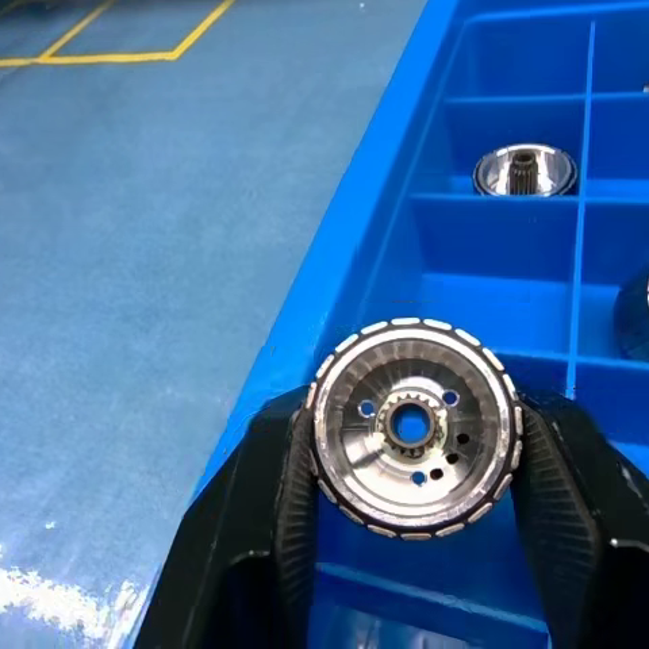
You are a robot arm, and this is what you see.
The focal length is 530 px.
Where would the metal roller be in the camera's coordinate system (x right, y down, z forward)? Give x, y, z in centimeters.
1.0, 1.4, 10.0
